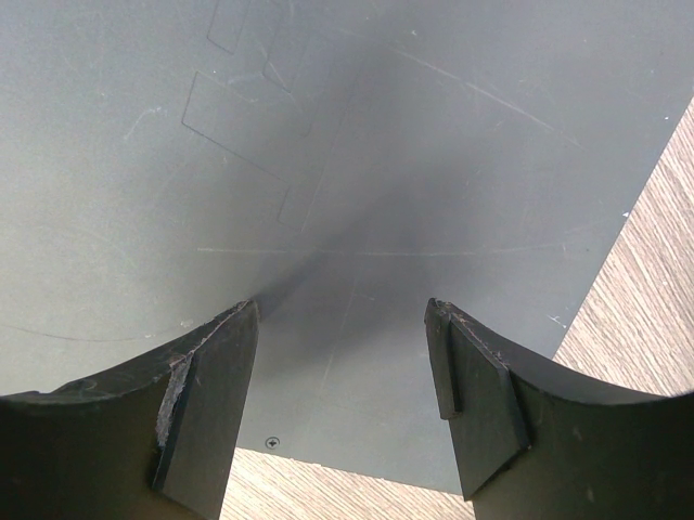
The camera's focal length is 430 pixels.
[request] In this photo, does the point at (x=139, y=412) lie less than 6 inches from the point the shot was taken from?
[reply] Yes
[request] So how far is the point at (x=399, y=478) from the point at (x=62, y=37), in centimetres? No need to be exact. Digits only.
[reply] 20
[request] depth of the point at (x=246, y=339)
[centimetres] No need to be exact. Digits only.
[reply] 14
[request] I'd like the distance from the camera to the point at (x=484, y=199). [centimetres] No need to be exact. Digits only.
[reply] 15
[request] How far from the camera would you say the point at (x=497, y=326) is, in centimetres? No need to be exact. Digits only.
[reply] 17
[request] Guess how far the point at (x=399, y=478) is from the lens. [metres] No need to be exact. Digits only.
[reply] 0.19
